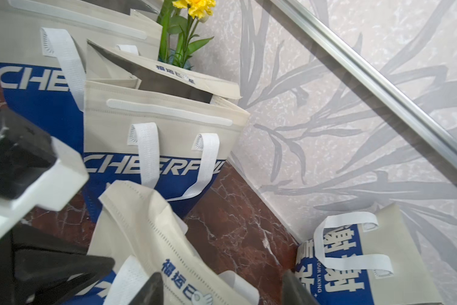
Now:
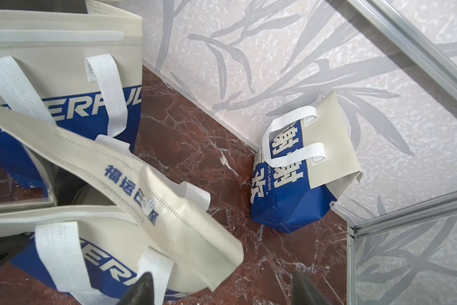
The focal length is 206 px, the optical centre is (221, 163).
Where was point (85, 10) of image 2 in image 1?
[209, 101]
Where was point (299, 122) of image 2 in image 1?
[356, 225]
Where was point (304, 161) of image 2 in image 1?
[365, 271]
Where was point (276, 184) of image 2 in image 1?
[328, 288]
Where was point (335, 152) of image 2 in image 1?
[405, 271]
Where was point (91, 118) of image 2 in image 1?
[178, 177]
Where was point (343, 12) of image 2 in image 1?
[406, 137]
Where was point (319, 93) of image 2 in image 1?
[375, 201]
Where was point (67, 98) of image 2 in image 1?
[170, 158]
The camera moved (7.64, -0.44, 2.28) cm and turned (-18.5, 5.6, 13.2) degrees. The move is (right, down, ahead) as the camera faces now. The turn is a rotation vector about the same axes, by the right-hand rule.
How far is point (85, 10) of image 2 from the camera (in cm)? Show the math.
Match in image 1: (209, 101)
Lens distortion: small, but non-square pixels can throw off triangulation
Depth: about 22.0 cm
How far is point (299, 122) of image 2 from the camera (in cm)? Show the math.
Match in image 1: (356, 225)
Lens distortion: small
With the camera's turn undone = (356, 225) rotated by (18.5, -5.6, -13.2) degrees = (329, 128)
Parallax in x = 329 - 299 = 30 px
Pixels from centre = 329 - 221 = 108 px
Depth = (focal length * move right - pixels from centre * move ahead) / parallax = (206 * 7.64 - 108 * 2.28) / 30 = (1573.84 - 246.24) / 30 = 1327.6 / 30 = 44.3 cm
